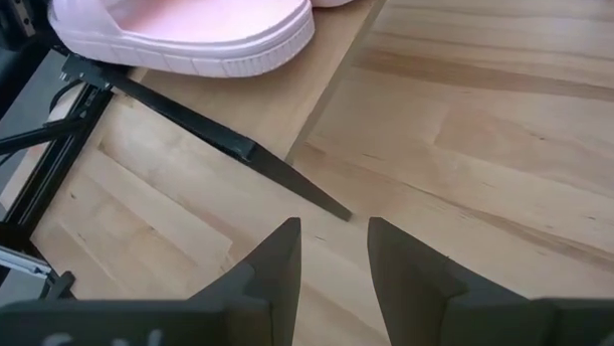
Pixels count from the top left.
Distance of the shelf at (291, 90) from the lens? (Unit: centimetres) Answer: Roughly 23.4 cm.
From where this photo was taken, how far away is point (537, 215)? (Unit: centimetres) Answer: Maybe 26.8 cm.
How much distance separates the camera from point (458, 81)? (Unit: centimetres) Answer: Estimated at 33.4 cm.
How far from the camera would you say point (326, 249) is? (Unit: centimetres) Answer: Looks like 34.1 cm.
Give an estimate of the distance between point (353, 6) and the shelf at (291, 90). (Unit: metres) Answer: 0.074 m
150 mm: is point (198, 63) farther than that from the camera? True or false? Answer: True.
